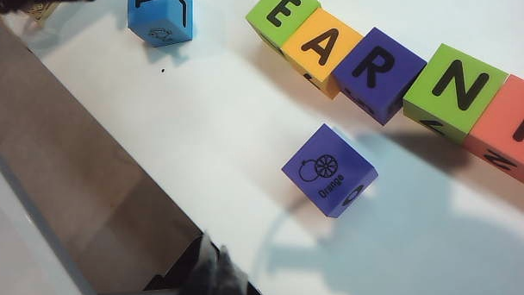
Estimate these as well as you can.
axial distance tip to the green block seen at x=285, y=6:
29.2 cm.
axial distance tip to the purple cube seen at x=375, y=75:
22.1 cm.
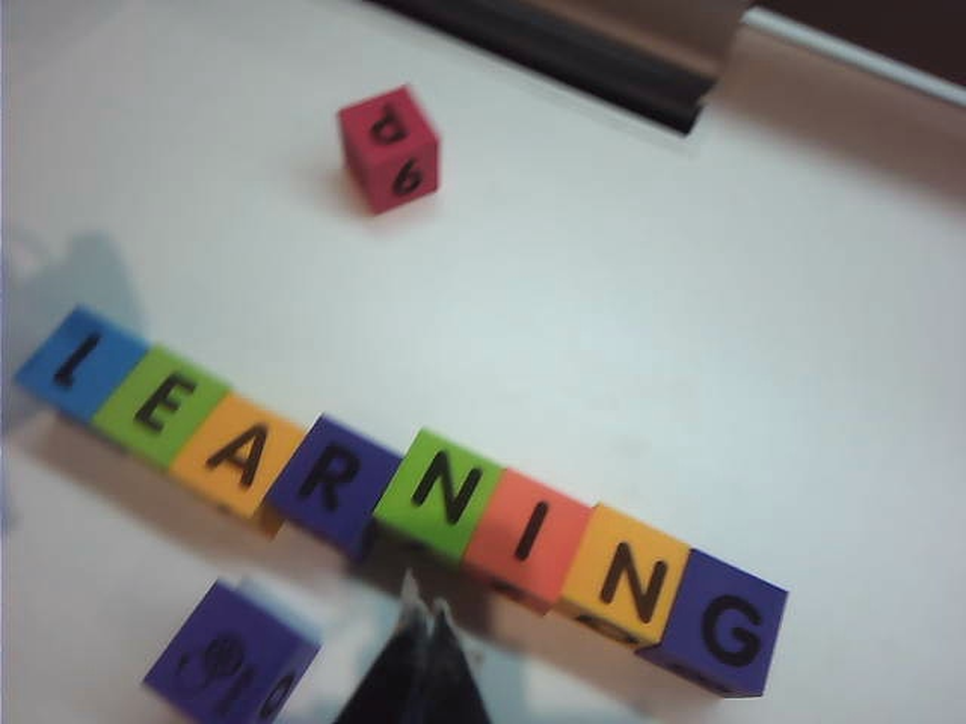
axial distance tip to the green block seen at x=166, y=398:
23.4 cm.
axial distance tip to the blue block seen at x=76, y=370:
24.5 cm.
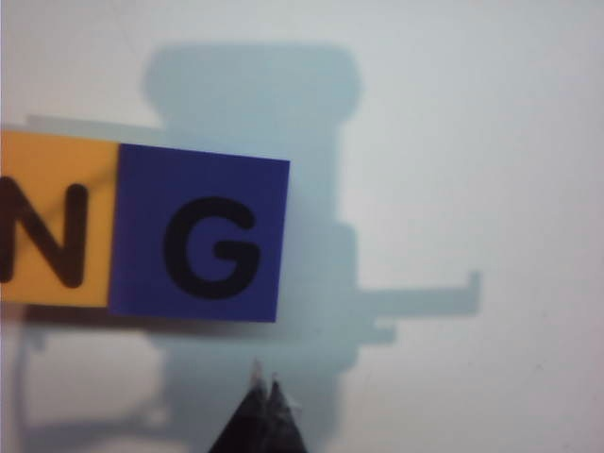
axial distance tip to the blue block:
5.7 cm.
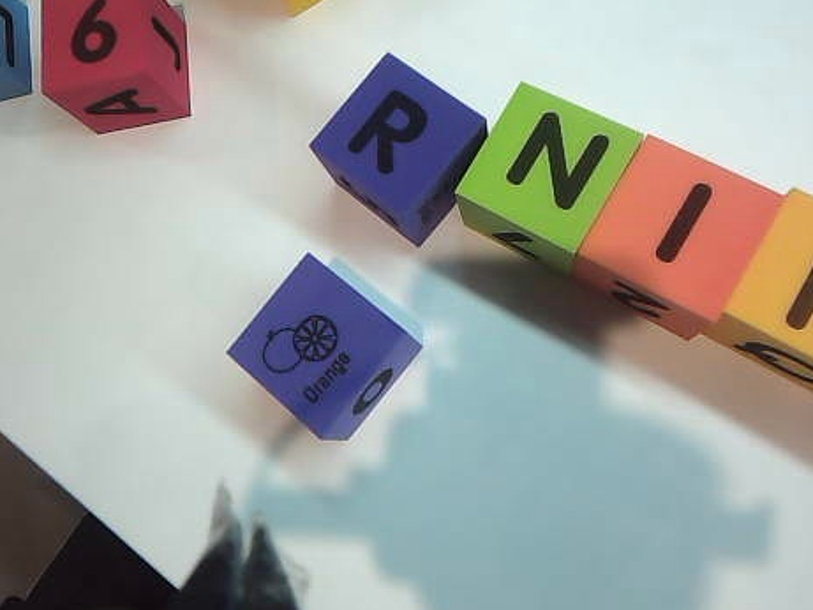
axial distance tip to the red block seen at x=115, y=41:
29.6 cm.
